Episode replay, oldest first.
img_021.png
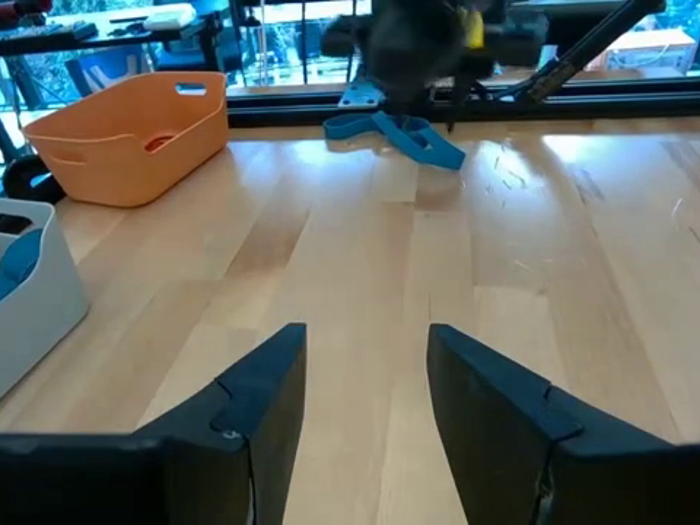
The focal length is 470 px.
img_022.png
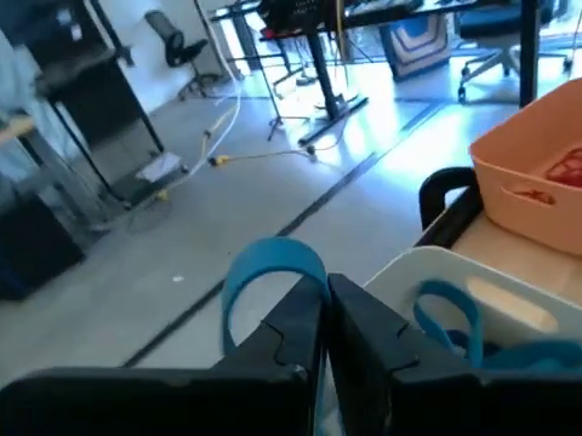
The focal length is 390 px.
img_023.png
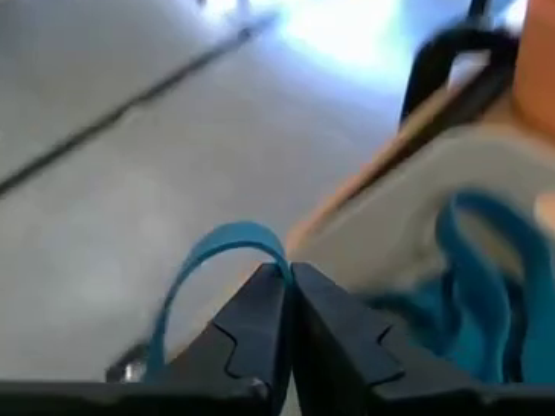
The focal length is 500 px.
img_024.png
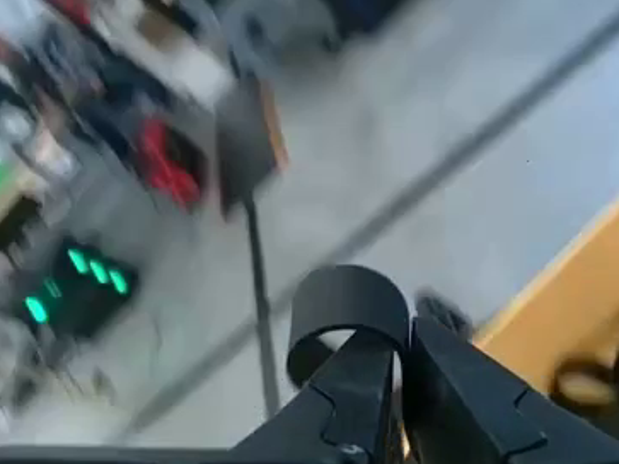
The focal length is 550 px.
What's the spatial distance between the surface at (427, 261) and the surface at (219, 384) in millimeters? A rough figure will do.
About 948 mm

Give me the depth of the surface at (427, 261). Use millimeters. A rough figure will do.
About 1643 mm

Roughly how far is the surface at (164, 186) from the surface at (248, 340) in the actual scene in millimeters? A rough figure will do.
About 1285 mm

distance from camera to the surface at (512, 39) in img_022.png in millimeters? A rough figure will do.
About 2204 mm

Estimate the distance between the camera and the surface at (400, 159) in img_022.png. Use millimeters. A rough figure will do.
About 2306 mm

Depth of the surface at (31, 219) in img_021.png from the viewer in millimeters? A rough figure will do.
About 320 mm

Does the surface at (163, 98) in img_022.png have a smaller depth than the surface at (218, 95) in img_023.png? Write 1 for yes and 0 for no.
0

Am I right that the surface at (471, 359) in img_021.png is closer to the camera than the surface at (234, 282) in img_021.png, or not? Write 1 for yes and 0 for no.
1

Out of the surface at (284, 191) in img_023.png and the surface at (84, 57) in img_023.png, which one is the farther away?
The surface at (84, 57) in img_023.png

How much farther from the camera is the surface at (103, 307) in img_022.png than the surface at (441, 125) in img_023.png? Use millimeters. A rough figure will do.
1656 mm

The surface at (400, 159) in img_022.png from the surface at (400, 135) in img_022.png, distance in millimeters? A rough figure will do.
About 327 mm

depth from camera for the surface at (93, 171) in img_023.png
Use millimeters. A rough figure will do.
About 1557 mm

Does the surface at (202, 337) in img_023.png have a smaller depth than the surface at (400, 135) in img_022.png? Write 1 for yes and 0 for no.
1

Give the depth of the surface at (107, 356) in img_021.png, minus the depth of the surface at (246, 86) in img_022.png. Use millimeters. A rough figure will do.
-4001 mm

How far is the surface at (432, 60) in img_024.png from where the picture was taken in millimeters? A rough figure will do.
About 2200 mm

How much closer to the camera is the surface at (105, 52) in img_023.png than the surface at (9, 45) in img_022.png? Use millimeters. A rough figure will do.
607 mm

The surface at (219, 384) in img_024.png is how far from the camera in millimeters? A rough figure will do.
About 2074 mm

